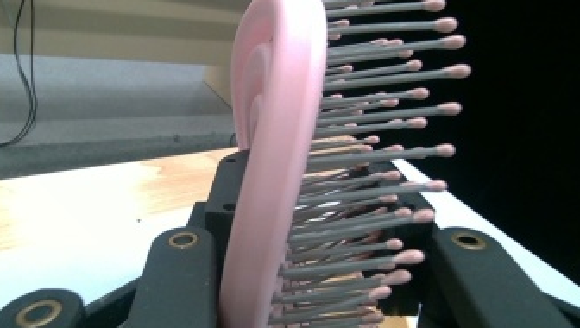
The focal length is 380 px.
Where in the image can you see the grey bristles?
[380, 100]

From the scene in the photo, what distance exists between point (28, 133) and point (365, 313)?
5.408 feet

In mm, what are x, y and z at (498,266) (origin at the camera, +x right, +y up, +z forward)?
(38, -19, 70)

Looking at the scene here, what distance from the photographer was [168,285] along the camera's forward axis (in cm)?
6.1

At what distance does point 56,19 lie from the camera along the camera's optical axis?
117.9cm

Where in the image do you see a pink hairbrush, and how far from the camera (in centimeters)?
[273,185], 6.3 centimeters

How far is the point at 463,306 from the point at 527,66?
114.0cm

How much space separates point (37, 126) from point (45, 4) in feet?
1.687

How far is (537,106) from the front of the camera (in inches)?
39.58

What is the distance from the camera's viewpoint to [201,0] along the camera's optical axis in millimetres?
1449

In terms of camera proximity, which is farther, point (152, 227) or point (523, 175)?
point (523, 175)

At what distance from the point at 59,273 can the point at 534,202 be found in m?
1.141

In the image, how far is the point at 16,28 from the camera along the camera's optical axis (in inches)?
44.14

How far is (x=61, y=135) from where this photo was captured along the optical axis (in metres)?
1.425

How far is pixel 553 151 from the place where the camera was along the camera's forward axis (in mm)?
997

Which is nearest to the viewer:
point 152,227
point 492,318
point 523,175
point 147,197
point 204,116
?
point 492,318

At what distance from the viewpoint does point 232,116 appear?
1.985m

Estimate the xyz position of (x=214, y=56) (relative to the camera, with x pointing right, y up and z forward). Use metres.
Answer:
(-0.329, 0.469, 1.630)

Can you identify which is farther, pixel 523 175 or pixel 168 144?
pixel 168 144
